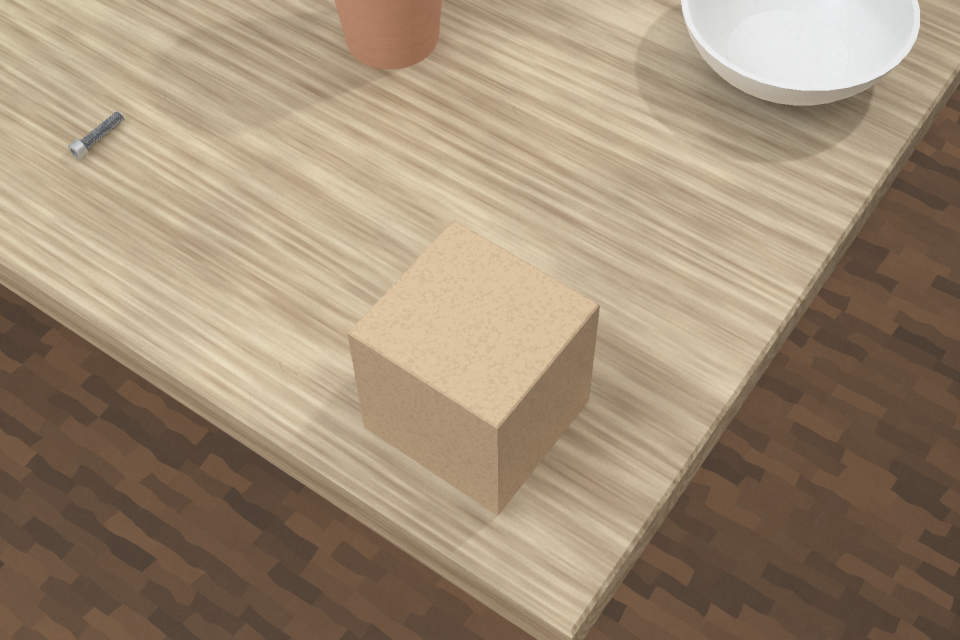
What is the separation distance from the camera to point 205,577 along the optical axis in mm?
1290

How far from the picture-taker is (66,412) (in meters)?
1.395

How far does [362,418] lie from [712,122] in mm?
243

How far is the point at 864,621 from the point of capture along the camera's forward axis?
49.50 inches

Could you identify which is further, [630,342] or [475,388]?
[630,342]

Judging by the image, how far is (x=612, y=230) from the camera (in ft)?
2.059

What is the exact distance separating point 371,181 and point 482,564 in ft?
0.687

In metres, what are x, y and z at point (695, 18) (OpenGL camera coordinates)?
(0.111, 0.155, -0.674)

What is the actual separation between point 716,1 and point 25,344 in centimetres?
99.8

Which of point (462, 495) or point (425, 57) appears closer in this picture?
point (462, 495)

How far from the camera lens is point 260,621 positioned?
1.264m

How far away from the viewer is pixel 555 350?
0.500 m

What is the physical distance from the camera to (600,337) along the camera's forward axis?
59.4 centimetres

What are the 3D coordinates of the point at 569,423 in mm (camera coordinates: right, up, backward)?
(39, -45, -566)

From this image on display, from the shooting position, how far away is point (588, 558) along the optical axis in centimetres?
53.5

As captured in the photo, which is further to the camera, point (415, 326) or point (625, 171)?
point (625, 171)

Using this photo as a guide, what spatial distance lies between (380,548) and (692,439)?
2.574ft

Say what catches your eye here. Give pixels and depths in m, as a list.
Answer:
- bowl (802, 44): 0.689 m
